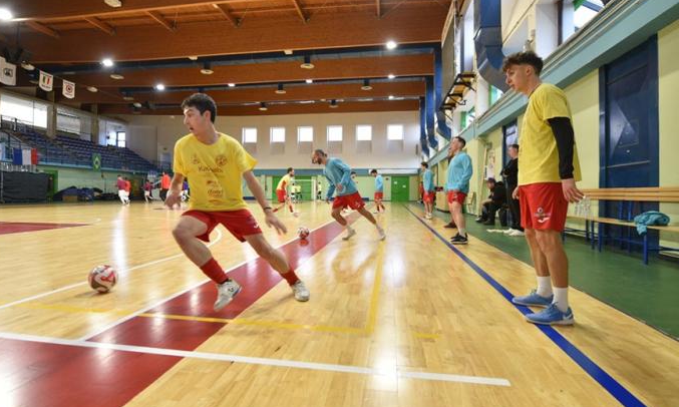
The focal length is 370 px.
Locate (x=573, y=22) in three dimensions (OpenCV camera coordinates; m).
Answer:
(5.06, -3.93, 7.95)

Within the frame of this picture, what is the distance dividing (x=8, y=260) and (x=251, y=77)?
17.3 metres

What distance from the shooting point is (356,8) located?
1429 cm

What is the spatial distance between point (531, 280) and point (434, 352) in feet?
7.94

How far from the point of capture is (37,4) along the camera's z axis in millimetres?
12346

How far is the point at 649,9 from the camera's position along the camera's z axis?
4.71 meters

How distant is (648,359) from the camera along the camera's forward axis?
2125 mm

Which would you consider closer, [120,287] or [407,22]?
[120,287]

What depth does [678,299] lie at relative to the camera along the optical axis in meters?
3.26

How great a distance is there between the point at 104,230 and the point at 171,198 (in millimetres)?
6763

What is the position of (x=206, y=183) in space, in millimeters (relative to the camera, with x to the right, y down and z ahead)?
(-1111, -164, 3014)

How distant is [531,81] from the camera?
284cm

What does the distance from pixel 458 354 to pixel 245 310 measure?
65.3 inches

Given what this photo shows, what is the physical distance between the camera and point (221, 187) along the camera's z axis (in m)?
3.02

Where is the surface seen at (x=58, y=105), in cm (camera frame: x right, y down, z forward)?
(-2163, -754, 2760)

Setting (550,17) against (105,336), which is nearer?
(105,336)

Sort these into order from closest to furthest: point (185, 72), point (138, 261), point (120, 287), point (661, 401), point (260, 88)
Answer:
point (661, 401) < point (120, 287) < point (138, 261) < point (185, 72) < point (260, 88)

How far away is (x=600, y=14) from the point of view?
5.68m

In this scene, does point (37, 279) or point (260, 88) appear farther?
point (260, 88)

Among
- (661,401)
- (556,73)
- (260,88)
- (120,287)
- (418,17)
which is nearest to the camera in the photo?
(661,401)

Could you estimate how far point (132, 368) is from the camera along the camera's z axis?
1937mm

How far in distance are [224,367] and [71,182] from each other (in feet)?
101

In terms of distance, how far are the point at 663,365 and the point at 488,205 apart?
29.7 ft
